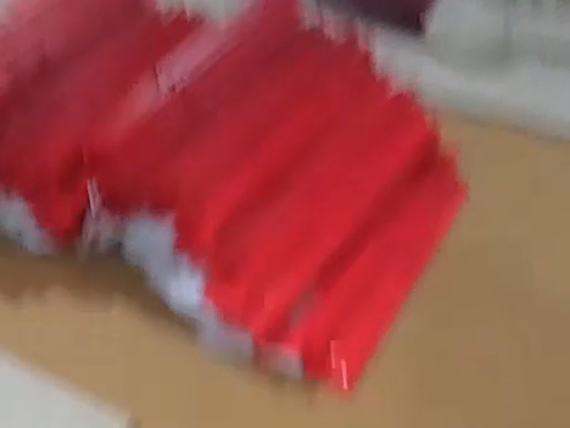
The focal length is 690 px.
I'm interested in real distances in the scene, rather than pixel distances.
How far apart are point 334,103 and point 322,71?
1.70 inches

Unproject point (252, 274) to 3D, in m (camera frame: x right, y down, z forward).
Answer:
(-0.027, 0.051, 0.572)

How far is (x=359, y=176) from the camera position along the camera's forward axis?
674 mm

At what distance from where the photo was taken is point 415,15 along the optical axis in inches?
40.49

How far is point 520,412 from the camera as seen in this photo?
59.3 centimetres

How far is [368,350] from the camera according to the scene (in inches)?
24.12

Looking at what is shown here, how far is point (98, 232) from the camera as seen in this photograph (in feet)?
2.006

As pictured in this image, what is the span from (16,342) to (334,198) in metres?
0.314

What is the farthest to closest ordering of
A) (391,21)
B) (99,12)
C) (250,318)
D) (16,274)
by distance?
1. (391,21)
2. (99,12)
3. (16,274)
4. (250,318)

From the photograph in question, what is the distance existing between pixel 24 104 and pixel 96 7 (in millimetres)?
178

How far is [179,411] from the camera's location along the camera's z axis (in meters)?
0.554

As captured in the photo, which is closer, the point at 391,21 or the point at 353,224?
the point at 353,224

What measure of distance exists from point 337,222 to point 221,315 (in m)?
0.139

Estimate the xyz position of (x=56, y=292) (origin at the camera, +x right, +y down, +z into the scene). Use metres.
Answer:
(-0.216, 0.073, 0.630)

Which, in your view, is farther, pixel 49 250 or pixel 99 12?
pixel 99 12

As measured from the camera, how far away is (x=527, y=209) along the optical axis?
32.54 inches

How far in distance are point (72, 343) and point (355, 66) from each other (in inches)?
16.55

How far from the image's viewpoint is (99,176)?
0.552 m

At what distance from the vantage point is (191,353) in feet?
1.985

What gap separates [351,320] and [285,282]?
7.3 cm

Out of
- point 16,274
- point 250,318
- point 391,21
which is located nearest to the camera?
point 250,318

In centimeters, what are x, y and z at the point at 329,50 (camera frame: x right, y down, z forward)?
(4.4, -17.1, 77.7)
